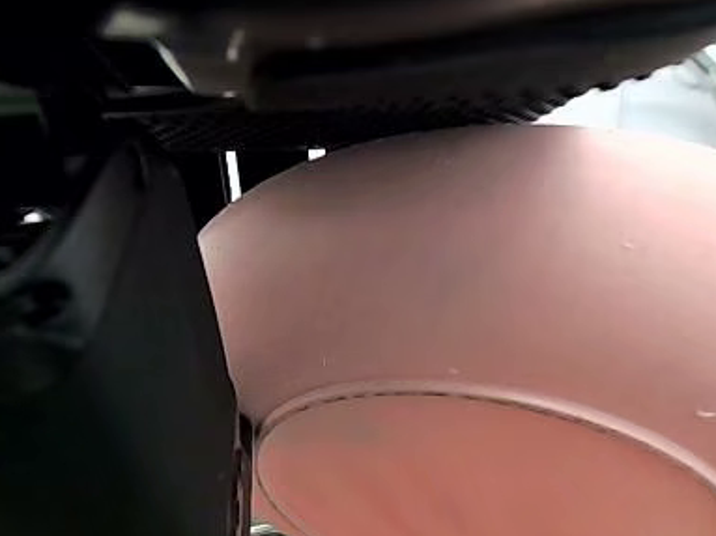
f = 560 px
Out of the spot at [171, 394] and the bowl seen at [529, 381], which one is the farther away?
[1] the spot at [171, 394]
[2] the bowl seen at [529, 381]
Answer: 2
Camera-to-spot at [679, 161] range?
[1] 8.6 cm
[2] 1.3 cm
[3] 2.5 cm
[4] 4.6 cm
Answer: 1
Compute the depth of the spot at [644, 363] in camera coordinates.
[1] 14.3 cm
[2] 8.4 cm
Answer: 2
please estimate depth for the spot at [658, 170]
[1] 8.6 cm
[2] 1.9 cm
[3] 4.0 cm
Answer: 1
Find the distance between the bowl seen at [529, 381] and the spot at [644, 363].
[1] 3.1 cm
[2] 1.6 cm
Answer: 2
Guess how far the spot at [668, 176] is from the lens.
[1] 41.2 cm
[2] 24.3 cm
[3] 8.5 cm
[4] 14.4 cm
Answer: 3
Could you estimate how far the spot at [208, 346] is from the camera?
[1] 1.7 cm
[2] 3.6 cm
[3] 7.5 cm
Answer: 3
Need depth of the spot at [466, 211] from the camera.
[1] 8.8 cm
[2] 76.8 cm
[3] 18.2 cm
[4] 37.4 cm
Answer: 1
